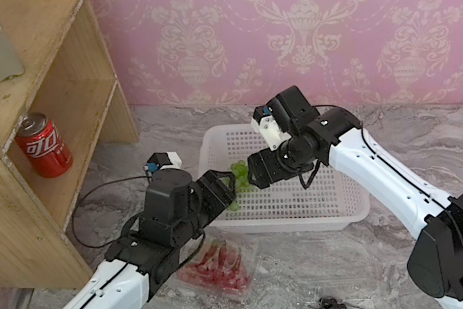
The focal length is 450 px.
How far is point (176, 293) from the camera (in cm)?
91.0
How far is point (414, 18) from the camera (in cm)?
105.3
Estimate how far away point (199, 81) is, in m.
1.196
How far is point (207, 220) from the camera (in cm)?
74.2
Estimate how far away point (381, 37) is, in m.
1.086
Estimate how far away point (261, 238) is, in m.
0.990
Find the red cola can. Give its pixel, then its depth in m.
(48, 155), 0.772 m
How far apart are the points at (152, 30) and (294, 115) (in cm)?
51.8
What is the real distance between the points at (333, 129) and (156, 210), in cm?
28.1
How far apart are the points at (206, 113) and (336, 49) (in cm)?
38.3
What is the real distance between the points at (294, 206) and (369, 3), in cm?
48.5
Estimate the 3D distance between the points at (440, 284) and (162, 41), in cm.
83.4
